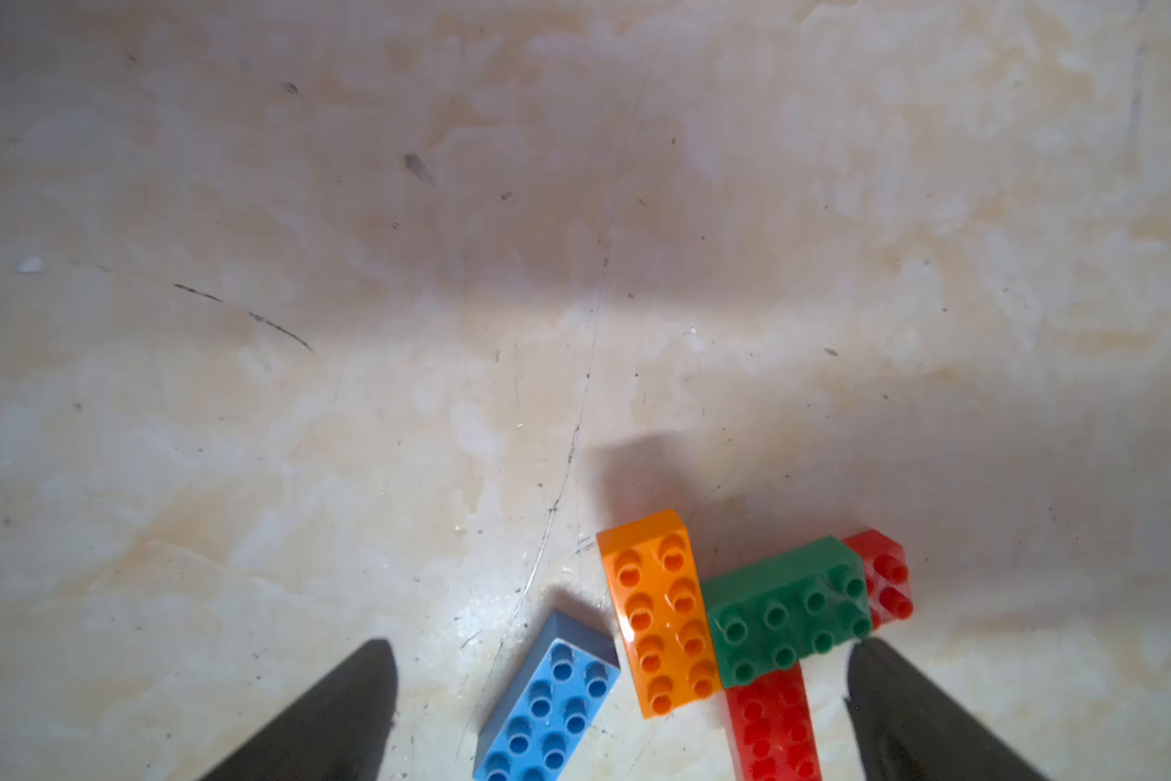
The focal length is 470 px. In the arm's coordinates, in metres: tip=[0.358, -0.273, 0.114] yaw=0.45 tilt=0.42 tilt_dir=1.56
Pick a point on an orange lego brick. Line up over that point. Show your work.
Orange lego brick: at (647, 547)
Where the gripper would land: (571, 505)
Offset right in the image ≈ 0.023 m
Offset up in the image ≈ -0.005 m
Image right, in the arm's axes = (cos(yaw), sin(yaw)) = (cos(0.45), sin(0.45)) = (0.900, 0.435)
Image up, in the arm's axes = (-sin(yaw), cos(yaw)) = (-0.435, 0.900)
Move = offset right · image right + offset up · image up = 0.023 · (0.900, 0.435) + (-0.005) · (-0.435, 0.900) = (0.023, 0.006) m
New position = tip + move = (0.358, -0.273) + (0.023, 0.006) = (0.381, -0.267) m
Distance to move = √(0.023² + 0.006²) = 0.024 m
Lined up before moving (within 0.02 m)? 0.024 ≥ 0.02, so no
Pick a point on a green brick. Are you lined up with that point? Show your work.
Green brick: at (786, 607)
Where the gripper would land: (571, 505)
Offset right in the image ≈ 0.077 m
Offset up in the image ≈ -0.029 m
Image right, in the arm's axes = (cos(yaw), sin(yaw)) = (cos(0.45), sin(0.45)) = (0.900, 0.435)
Image up, in the arm's axes = (-sin(yaw), cos(yaw)) = (-0.435, 0.900)
Move = offset right · image right + offset up · image up = 0.077 · (0.900, 0.435) + (-0.029) · (-0.435, 0.900) = (0.082, 0.007) m
New position = tip + move = (0.358, -0.273) + (0.082, 0.007) = (0.440, -0.266) m
Distance to move = √(0.082² + 0.007²) = 0.082 m
Lined up (within 0.02 m)? 0.082 ≥ 0.02, so no
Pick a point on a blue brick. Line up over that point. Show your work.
Blue brick: at (560, 685)
Where the gripper would land: (571, 505)
Offset right in the image ≈ -0.006 m
Offset up in the image ≈ -0.064 m
Image right, in the arm's axes = (cos(yaw), sin(yaw)) = (cos(0.45), sin(0.45)) = (0.900, 0.435)
Image up, in the arm's axes = (-sin(yaw), cos(yaw)) = (-0.435, 0.900)
Move = offset right · image right + offset up · image up = -0.006 · (0.900, 0.435) + (-0.064) · (-0.435, 0.900) = (0.022, -0.060) m
New position = tip + move = (0.358, -0.273) + (0.022, -0.060) = (0.380, -0.333) m
Distance to move = √(0.022² + (-0.060)²) = 0.064 m
Lined up before moving (within 0.02 m)? 0.064 ≥ 0.02, so no
